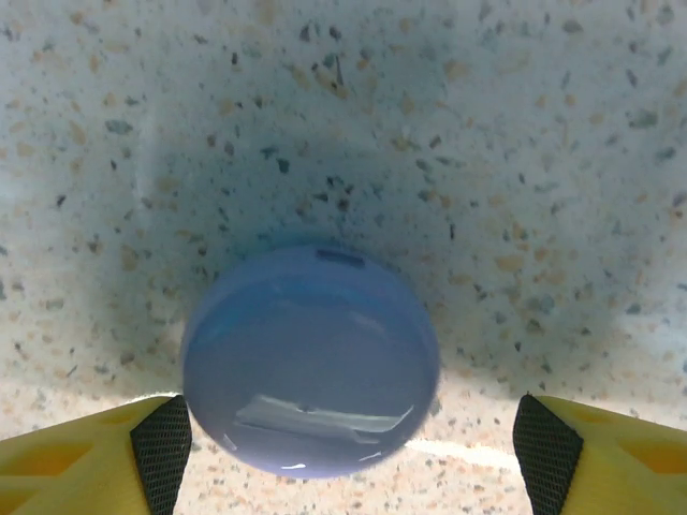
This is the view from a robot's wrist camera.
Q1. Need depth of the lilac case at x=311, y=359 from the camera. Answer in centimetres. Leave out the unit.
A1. 8

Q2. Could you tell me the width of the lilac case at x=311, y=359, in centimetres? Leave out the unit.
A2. 5

